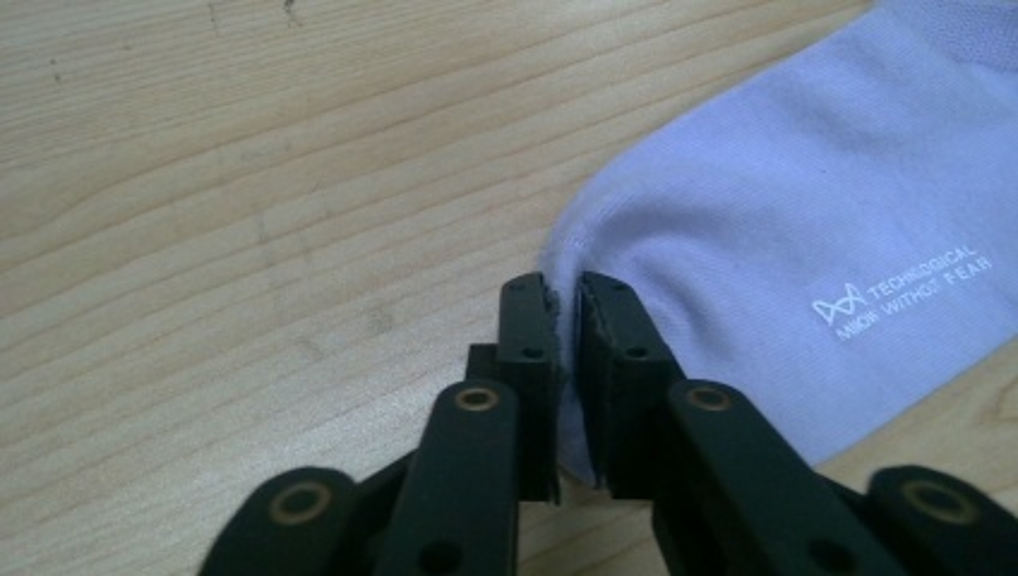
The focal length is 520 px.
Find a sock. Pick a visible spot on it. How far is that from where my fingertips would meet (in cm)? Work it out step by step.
Where the fingertips would meet: at (553, 322), depth: about 11.4 cm
Sock: at (800, 222), depth: about 10.3 cm
Ahead = object depth - fingertip depth = 10.3 - 11.4 = -1.1 cm
Right of the fingertips: about 4.8 cm
Down from the fingertips: about -2.1 cm
Distance = sqrt(ahead^2 + right^2 + down^2) = sqrt((-1.1)^2 + 4.8^2 + (-2.1)^2) = 5.4 cm
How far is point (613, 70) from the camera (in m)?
0.14
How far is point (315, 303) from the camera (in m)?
0.12
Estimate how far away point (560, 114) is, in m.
0.14
